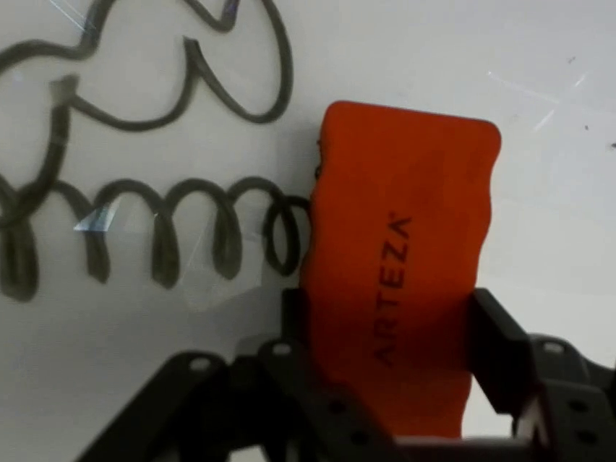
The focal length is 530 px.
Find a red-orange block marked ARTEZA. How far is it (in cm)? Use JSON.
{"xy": [408, 166], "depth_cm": 15.6}
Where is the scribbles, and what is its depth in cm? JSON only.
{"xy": [165, 246], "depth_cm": 17.2}
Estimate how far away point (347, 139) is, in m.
0.156
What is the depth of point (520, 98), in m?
0.229
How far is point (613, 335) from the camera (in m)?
0.262
